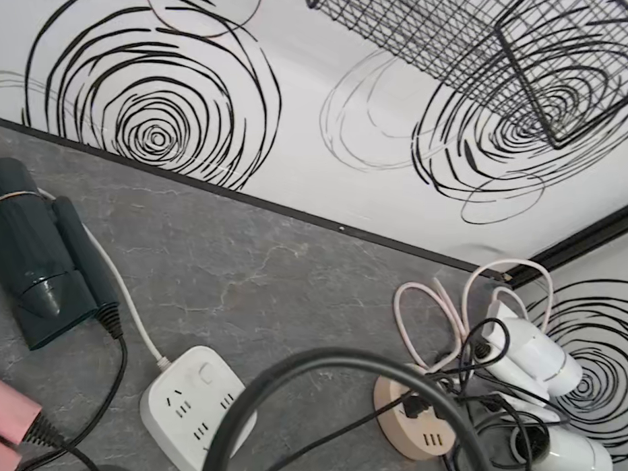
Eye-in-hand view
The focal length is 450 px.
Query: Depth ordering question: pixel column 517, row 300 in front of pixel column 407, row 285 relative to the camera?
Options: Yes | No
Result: No
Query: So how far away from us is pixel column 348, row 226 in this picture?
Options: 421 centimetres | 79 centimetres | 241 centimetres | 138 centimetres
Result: 79 centimetres
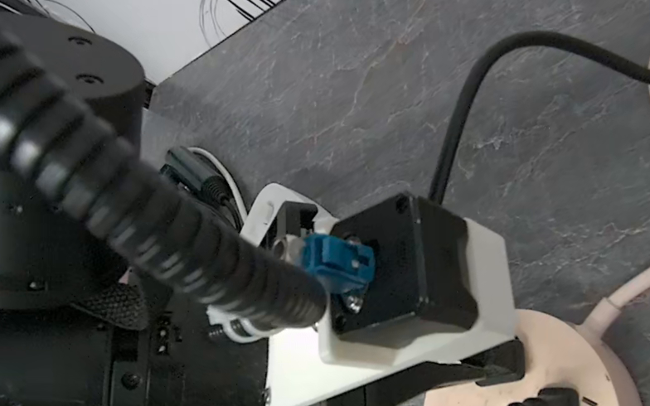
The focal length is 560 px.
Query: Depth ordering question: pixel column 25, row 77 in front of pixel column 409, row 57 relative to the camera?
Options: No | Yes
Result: Yes
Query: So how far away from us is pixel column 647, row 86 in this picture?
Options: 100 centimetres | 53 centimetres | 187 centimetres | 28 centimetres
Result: 28 centimetres
